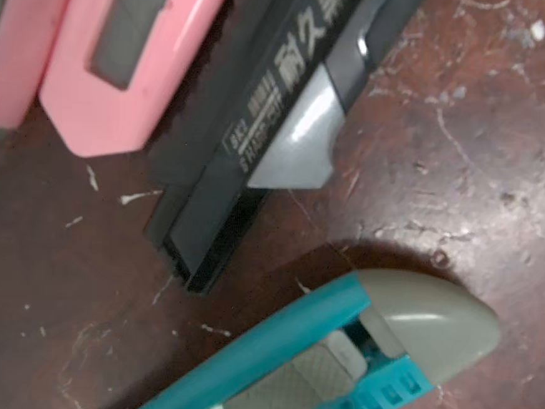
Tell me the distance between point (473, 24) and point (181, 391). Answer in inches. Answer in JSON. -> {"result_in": 4.1}
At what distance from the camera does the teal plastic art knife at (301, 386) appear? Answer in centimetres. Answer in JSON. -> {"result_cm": 9.6}
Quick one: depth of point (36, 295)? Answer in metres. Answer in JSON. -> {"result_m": 0.107}
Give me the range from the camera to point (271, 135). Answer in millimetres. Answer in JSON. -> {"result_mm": 85}
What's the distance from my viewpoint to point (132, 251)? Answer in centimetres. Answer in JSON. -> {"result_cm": 10.4}
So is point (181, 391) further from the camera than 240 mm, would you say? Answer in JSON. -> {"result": false}
